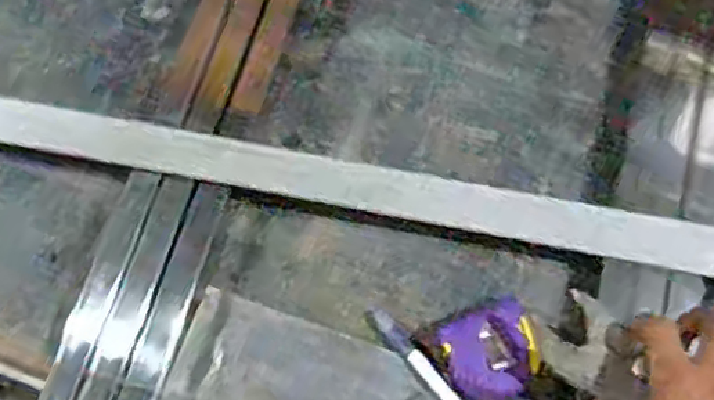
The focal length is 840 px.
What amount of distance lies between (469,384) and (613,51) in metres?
0.338

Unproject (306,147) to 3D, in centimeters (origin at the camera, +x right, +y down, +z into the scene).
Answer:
(-4.4, -4.5, 72.2)

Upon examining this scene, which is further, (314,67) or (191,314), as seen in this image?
(314,67)

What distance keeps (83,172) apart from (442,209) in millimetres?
304

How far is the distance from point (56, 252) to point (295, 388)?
22.9cm

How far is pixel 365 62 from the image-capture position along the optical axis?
29.96 inches

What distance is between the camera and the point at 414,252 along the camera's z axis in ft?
2.273

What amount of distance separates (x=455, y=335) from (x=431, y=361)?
2.8 centimetres

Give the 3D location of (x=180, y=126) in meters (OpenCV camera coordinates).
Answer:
(-0.150, -0.062, 0.707)

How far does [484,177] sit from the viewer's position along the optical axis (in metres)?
0.728

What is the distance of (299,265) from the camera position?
2.280 feet

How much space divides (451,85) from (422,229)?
146mm

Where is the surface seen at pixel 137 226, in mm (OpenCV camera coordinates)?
(-179, 21, 678)

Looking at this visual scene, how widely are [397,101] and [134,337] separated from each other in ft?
0.997

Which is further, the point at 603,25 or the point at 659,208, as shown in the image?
the point at 603,25

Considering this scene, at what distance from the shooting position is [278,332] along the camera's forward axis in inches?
26.65

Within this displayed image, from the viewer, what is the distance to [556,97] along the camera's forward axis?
75.8 centimetres

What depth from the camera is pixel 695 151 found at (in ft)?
2.303

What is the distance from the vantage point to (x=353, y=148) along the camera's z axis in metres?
0.728

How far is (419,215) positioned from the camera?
70.2 centimetres

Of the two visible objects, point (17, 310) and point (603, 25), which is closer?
point (17, 310)
